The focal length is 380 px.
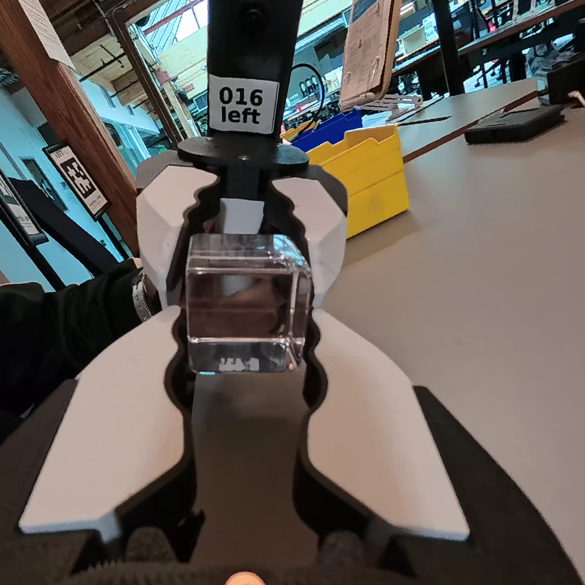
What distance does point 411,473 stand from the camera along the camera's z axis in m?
0.07

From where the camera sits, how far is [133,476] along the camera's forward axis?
0.209ft

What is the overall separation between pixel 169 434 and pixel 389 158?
47.9 cm

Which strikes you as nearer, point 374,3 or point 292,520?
point 292,520

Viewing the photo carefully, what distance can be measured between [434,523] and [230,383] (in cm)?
28.3

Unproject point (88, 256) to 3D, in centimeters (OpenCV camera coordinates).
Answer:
(-59.0, -9.8, 104.9)

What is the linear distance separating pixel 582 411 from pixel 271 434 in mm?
166

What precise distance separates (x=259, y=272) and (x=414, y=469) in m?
0.07

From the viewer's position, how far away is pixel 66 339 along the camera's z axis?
0.37 metres

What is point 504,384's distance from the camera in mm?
221

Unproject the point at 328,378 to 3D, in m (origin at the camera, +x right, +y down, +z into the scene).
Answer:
(0.008, 0.022, 0.096)

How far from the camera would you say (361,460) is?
0.07 meters

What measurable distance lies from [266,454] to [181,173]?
17.4 centimetres

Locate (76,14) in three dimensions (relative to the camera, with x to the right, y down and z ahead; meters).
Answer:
(-2.840, -3.573, 5.078)

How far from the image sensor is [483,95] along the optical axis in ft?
3.24

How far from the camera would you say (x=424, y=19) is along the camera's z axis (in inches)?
218.91

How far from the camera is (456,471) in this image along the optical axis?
0.07 m

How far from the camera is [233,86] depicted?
0.22 m

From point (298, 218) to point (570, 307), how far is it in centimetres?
19.7
